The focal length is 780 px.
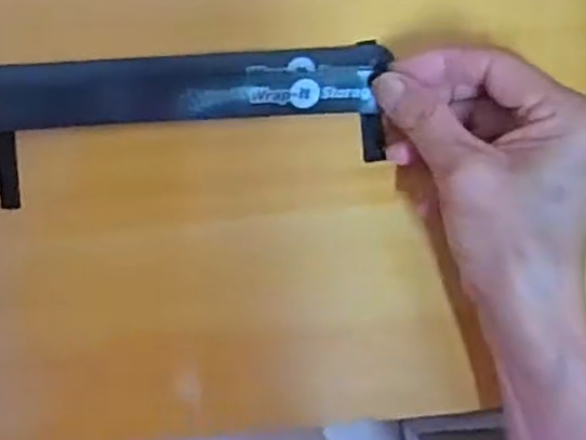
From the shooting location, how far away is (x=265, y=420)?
1.395 ft

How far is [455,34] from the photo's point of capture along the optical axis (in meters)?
0.358

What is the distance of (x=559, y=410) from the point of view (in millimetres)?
326

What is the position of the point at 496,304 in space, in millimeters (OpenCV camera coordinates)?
(74, 30, 318)

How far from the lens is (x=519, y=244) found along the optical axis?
0.311 metres

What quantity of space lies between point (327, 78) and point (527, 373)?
13.8cm

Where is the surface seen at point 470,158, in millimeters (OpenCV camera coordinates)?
(66, -25, 314)

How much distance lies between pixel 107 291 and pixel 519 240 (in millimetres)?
197

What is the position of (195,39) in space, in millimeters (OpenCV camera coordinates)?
(-42, -79, 335)

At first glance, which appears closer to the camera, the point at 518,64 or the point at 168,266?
the point at 518,64

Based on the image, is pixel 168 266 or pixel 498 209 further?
pixel 168 266

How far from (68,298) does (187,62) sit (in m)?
0.138

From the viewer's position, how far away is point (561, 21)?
1.272 feet

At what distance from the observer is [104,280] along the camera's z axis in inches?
15.46

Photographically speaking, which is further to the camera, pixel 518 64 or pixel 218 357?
pixel 218 357

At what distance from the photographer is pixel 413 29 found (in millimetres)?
356

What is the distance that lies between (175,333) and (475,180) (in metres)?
0.179

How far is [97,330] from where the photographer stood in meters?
0.401

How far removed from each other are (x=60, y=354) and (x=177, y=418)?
0.072 metres

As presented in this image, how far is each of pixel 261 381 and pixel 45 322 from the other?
11.4 cm

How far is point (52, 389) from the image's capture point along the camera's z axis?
39.8cm
